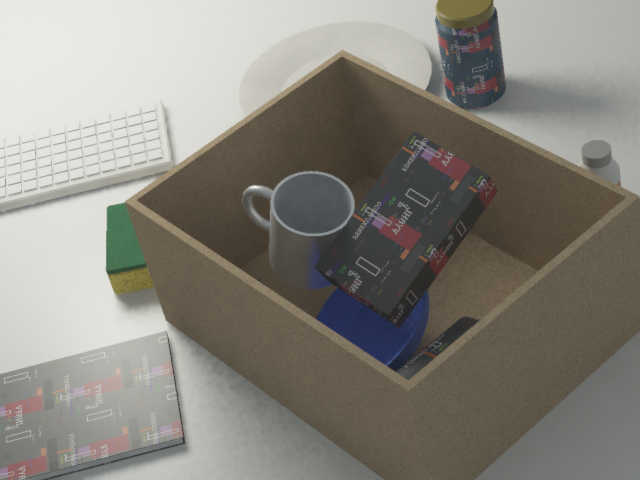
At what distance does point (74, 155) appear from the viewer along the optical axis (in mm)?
1864

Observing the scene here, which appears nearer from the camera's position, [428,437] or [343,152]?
[428,437]

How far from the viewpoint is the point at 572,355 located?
4.760 ft

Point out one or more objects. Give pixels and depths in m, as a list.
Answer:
- box (407, 228): 1.472 m

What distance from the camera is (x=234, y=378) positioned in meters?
1.571

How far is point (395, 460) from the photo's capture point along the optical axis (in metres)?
1.395

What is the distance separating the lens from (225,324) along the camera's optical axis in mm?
1522

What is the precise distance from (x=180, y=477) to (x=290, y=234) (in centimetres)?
25.5

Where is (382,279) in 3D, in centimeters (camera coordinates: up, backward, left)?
(-3.7, -146.1, -5.9)

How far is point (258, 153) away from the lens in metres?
1.628

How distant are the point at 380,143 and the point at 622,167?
266 mm

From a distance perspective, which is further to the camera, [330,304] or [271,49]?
[271,49]

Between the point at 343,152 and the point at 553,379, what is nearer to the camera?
the point at 553,379

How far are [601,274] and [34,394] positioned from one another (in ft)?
1.929

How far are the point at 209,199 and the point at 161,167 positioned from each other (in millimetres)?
239

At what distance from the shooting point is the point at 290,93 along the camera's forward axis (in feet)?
5.325

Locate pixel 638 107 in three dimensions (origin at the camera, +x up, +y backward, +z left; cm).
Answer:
(15.1, -177.1, -36.3)

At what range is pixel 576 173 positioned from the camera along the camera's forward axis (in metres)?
1.452
